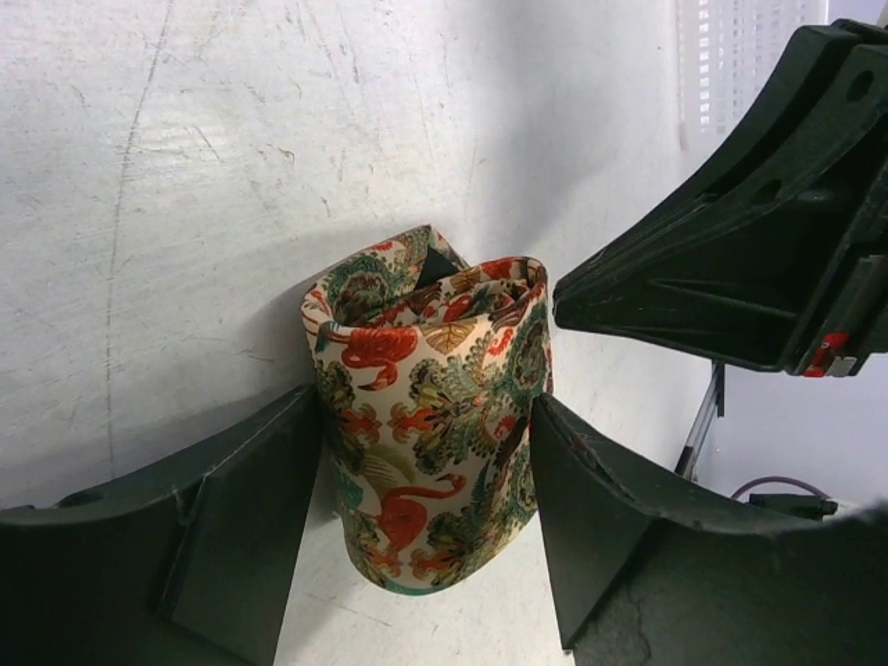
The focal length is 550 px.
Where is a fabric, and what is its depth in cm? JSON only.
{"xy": [433, 371], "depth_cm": 12.1}
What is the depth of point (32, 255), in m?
0.097
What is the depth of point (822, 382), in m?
0.714
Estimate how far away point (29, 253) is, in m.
0.096
